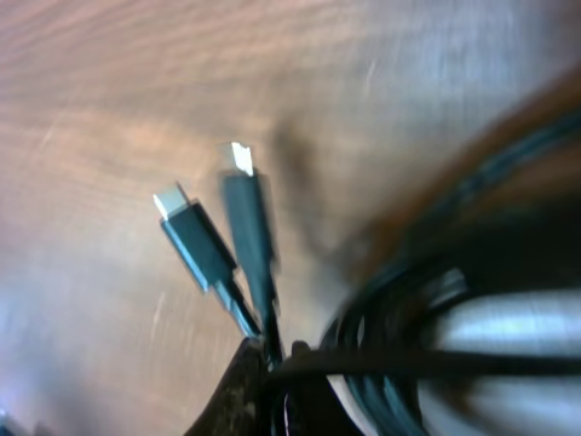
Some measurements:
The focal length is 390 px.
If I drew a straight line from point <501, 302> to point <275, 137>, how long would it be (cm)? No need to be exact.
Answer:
7 centimeters
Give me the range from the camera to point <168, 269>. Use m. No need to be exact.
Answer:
0.17 meters
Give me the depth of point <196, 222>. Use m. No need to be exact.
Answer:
0.10 meters
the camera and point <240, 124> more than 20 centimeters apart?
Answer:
Nope
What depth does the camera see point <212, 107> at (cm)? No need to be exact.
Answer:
12 centimeters
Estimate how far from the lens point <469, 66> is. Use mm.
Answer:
78 millimeters
